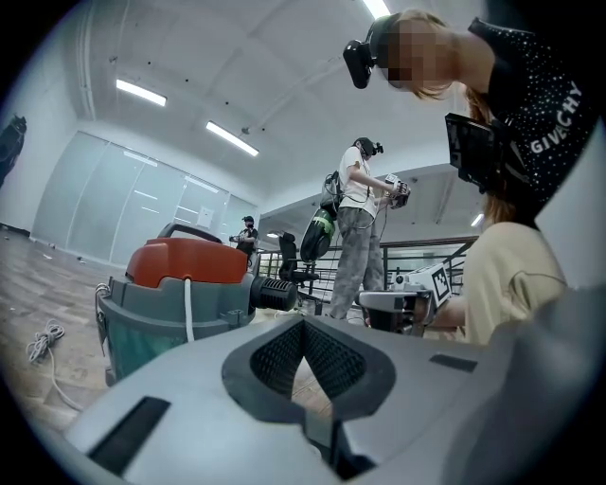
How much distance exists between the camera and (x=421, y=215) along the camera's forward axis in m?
4.86

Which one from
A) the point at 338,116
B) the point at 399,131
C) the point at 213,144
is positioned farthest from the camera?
the point at 213,144

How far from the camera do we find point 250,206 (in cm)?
414.2

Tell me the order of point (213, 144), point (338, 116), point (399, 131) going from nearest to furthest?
point (399, 131), point (338, 116), point (213, 144)

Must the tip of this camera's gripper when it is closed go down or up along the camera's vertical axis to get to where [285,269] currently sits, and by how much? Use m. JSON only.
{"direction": "down", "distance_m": 0.369}

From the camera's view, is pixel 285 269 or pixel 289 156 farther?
pixel 289 156

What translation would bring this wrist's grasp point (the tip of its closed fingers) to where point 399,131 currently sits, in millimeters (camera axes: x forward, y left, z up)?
(1972, -1903, 2281)

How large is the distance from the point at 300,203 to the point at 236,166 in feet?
7.72

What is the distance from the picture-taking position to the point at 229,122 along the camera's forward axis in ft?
8.87

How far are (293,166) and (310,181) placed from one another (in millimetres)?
1171

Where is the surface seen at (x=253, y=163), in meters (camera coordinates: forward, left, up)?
(3.935, 1.522, 2.457)

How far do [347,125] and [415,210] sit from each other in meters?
4.18

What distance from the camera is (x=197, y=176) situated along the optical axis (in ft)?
9.58

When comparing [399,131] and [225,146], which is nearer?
[399,131]

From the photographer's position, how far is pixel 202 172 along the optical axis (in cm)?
300.8

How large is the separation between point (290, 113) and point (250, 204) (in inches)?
106.35

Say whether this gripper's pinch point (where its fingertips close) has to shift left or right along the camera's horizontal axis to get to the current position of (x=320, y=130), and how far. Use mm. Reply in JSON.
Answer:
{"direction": "right", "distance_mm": 428}

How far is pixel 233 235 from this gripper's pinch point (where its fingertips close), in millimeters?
4056

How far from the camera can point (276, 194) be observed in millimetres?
4114

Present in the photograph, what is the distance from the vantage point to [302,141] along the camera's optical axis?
334.0 cm

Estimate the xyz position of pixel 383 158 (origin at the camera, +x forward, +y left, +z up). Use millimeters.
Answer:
(2209, -1478, 1561)

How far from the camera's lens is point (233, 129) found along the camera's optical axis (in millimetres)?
2893

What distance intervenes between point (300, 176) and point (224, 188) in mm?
2095

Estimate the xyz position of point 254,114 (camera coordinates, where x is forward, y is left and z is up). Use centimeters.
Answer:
(260.2, 114.9, 305.9)

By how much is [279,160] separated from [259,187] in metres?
1.06

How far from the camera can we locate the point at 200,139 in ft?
9.39

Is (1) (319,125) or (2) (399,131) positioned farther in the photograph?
(1) (319,125)
